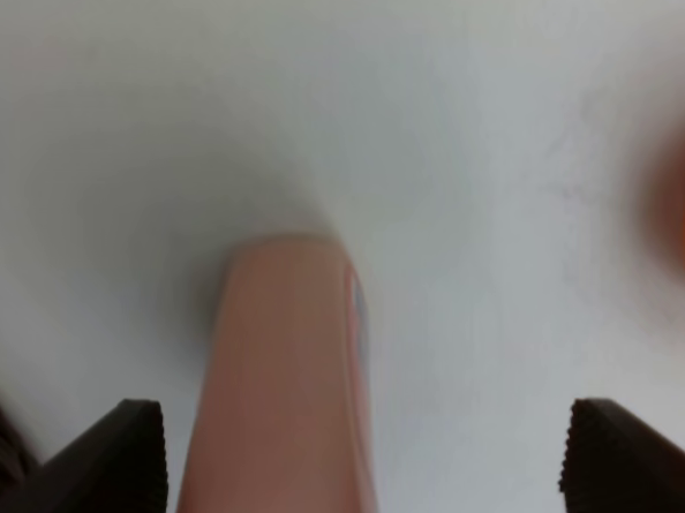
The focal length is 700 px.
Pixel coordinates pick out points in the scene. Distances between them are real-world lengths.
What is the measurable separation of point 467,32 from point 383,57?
0.015 meters

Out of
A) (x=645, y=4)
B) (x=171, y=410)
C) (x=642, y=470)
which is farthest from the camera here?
(x=171, y=410)

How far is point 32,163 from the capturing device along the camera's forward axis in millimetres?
133

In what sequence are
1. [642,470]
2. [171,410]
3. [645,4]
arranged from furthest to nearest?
1. [171,410]
2. [645,4]
3. [642,470]

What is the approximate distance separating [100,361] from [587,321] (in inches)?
4.21

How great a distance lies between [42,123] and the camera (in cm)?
12.9

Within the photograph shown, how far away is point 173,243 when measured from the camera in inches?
5.59

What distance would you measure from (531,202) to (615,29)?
0.035 m

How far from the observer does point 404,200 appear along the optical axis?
0.456 ft

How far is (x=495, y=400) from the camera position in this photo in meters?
0.164

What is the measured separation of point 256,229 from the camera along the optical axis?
0.141m

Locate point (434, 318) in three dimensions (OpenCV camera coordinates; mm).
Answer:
(20, 14, 153)

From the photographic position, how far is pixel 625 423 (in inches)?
3.93

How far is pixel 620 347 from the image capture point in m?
0.158

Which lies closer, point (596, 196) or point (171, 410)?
point (596, 196)

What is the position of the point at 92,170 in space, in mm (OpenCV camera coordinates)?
(-47, -16, 134)

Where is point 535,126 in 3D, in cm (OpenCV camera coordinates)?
(3.6, -2.4, 13.2)

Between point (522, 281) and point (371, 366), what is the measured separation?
3.8 cm

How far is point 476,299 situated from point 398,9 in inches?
2.46

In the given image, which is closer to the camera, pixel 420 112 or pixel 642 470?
pixel 642 470

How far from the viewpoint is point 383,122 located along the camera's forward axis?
0.131 metres

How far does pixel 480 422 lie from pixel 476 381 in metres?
0.012

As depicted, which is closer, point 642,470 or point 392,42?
point 642,470
